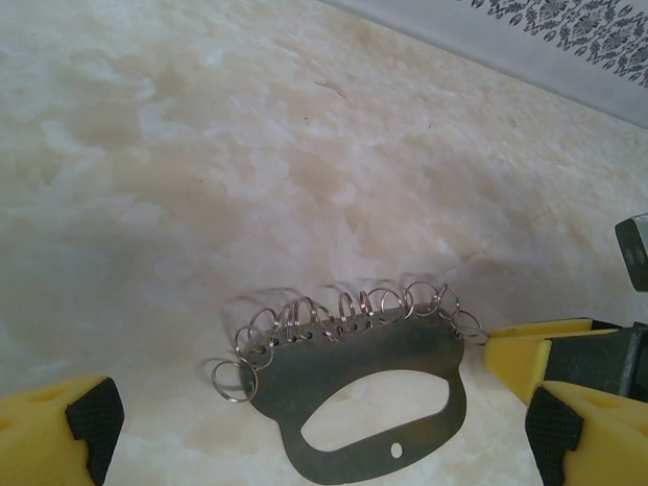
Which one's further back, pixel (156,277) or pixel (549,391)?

pixel (156,277)

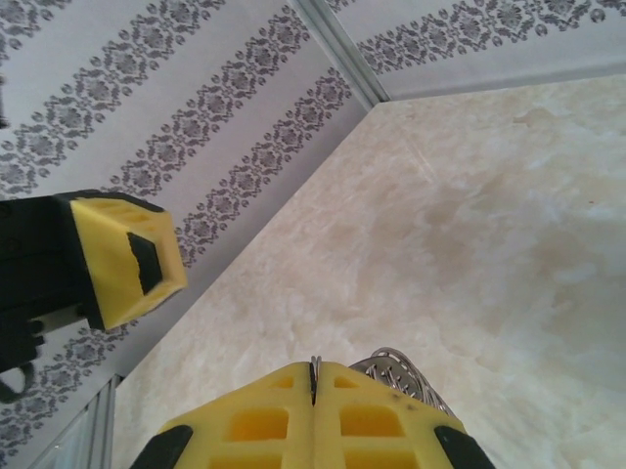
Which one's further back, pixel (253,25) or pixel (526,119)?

pixel (253,25)

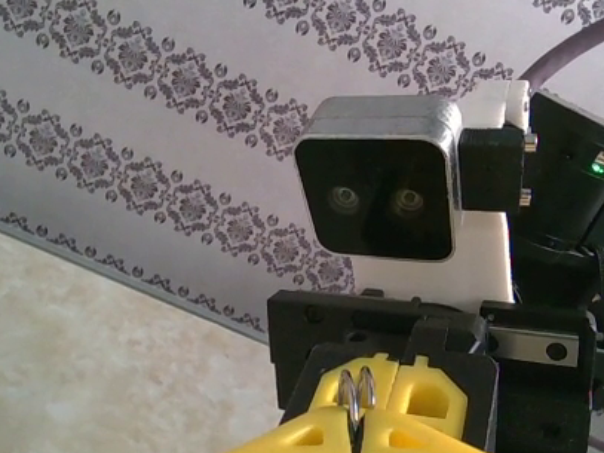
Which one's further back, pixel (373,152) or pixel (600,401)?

pixel (600,401)

